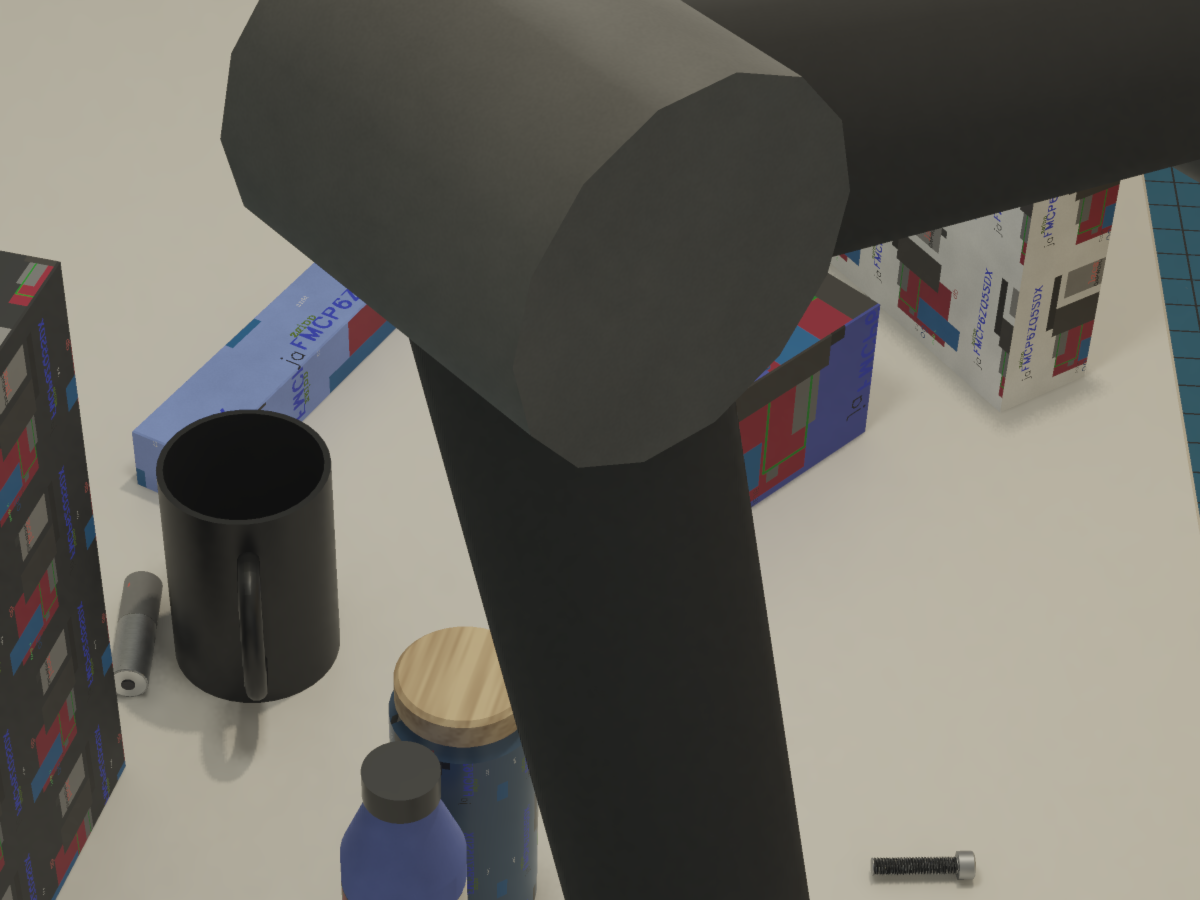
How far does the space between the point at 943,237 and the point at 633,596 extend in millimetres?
829

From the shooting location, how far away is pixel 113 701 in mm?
1186

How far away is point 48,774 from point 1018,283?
54.3 cm

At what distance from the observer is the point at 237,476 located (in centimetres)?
125.6

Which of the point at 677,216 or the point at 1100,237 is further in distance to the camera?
the point at 1100,237

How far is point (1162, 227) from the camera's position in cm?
257.1

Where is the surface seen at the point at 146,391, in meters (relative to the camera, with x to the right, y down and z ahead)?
(-0.235, -0.030, 1.414)

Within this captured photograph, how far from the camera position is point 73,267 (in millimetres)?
1491

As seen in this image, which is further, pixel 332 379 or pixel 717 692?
pixel 332 379

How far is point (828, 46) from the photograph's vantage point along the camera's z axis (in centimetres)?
58.4

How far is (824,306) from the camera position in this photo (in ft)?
4.416

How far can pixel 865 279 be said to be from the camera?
1486 millimetres

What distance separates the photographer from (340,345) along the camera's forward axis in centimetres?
140.7

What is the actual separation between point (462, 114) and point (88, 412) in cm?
92.3

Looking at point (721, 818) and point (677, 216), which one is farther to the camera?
point (721, 818)

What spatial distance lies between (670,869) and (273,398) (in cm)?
70.5

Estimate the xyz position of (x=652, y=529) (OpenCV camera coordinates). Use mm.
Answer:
(11, 17, 594)
